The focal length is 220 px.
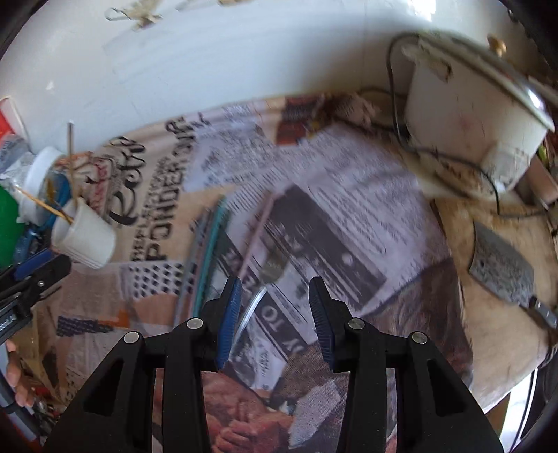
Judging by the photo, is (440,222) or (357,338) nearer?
(357,338)

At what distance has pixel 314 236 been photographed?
0.25m

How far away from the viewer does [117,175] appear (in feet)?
1.24

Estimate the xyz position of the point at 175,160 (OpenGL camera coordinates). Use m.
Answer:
(-0.181, 0.131, -0.357)

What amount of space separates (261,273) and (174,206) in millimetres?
175

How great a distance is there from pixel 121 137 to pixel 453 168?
0.58 metres

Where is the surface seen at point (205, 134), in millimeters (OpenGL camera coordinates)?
(-132, 188, -380)

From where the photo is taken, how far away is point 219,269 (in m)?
0.25

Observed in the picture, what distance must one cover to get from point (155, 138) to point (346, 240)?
40.4cm

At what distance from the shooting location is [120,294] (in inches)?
9.67

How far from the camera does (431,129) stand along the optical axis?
0.22 m

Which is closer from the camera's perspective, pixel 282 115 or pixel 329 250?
pixel 329 250

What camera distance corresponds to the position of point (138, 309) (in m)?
0.23

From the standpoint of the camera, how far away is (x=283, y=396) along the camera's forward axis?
0.17 m

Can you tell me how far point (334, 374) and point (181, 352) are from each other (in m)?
0.18

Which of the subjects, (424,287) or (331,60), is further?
(331,60)

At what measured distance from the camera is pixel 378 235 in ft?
0.78

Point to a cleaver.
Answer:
(502, 265)
